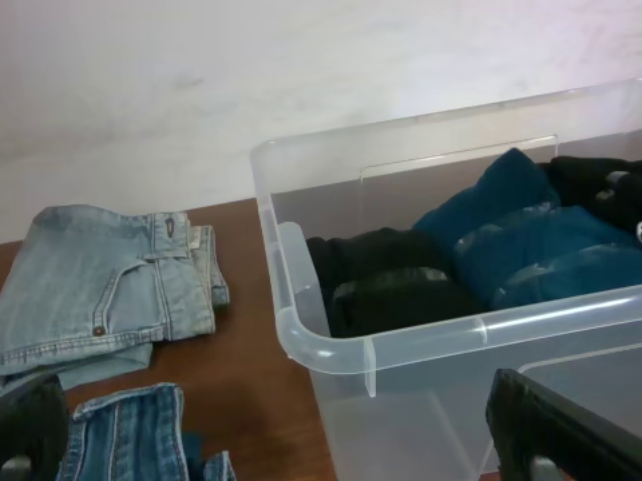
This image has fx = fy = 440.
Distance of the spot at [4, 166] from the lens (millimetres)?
The spot at [4, 166] sits about 539 millimetres away.
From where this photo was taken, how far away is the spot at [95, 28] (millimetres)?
Close to 495 millimetres.
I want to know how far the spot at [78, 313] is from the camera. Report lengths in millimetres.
The spot at [78, 313] sits about 341 millimetres away.
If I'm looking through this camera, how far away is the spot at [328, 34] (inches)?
About 21.8 inches.
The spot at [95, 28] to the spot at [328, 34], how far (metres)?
I get 0.285 metres.
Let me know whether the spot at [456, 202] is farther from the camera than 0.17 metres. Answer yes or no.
yes
